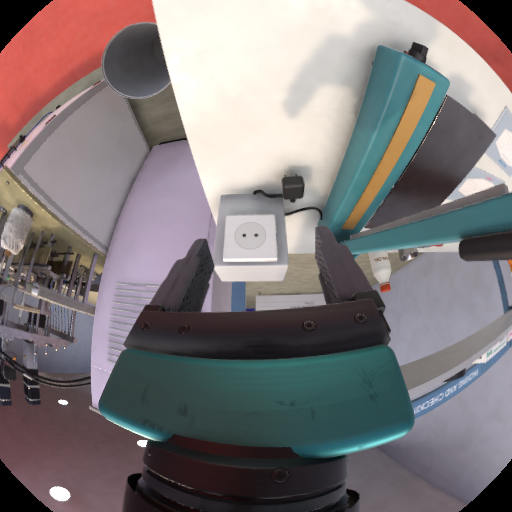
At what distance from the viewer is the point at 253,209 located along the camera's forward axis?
34.5cm

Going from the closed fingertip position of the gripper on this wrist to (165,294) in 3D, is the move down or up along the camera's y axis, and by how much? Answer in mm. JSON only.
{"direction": "down", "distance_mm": 27}

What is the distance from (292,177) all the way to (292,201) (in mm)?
51

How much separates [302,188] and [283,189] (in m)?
0.030

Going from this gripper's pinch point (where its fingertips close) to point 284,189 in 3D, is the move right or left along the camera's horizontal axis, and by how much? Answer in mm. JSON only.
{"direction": "right", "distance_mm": 40}

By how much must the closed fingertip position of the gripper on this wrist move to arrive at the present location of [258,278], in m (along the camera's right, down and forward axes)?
(0.000, 0.047, 0.200)

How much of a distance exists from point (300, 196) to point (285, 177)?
0.041m

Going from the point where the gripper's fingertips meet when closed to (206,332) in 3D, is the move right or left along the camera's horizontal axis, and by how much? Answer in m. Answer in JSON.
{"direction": "left", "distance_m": 0.021}

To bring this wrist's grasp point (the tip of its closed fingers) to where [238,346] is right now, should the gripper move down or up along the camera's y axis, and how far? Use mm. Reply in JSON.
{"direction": "down", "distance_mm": 34}

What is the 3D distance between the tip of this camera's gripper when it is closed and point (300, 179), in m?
0.186

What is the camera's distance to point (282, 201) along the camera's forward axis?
1.156 feet

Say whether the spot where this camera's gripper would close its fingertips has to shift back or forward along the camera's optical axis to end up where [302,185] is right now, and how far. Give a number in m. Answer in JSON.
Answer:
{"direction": "forward", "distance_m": 0.131}

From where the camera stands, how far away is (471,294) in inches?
59.01

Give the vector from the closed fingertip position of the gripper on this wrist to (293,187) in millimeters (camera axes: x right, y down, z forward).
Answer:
(53, -99, 134)

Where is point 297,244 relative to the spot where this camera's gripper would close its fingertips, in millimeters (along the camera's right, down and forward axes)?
(115, -26, 403)

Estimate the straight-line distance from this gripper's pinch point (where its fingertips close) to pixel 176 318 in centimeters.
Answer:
9.6

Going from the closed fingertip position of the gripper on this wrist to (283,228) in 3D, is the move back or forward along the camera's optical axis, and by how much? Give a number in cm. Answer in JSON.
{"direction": "forward", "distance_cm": 17.3}

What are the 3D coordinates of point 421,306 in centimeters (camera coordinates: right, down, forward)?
(301.0, 91.8, 260.9)

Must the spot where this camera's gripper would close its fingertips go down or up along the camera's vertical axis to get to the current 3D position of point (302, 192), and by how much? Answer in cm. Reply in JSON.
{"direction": "up", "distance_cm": 9.6}

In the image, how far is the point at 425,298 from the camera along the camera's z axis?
2524 millimetres
